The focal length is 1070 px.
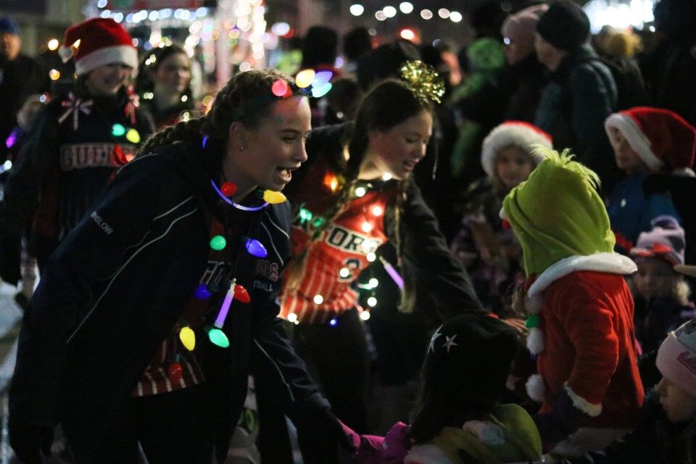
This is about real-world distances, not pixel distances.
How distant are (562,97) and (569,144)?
0.34m

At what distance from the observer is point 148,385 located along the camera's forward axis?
11.8 ft

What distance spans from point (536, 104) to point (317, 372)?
320 centimetres

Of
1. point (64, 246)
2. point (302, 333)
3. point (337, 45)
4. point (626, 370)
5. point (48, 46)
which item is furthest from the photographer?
point (337, 45)

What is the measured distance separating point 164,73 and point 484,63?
8.53 ft

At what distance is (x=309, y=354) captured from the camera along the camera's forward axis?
5125 millimetres

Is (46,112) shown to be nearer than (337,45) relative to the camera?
Yes

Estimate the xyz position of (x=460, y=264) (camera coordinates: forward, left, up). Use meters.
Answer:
(5.02, -0.53, -0.15)

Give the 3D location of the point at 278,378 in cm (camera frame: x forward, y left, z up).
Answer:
(382, 25, -52)

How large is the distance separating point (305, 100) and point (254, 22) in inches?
650

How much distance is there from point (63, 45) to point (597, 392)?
14.7ft

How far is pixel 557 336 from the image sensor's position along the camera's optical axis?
3.92m

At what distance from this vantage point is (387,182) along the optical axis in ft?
16.6

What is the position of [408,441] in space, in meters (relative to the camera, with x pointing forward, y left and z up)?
(3.40, -0.19, -0.67)

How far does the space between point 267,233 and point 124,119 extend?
2703 millimetres

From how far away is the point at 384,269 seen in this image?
6285 mm

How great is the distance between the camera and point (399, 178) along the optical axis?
4.95 m

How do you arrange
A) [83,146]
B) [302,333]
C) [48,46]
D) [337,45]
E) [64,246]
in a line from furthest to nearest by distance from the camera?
[337,45], [48,46], [83,146], [302,333], [64,246]

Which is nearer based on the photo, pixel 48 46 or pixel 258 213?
pixel 258 213

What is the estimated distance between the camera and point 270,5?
2755cm

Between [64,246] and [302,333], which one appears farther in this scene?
[302,333]

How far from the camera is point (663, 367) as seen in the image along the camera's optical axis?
3.47 meters

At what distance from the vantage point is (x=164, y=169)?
342 cm
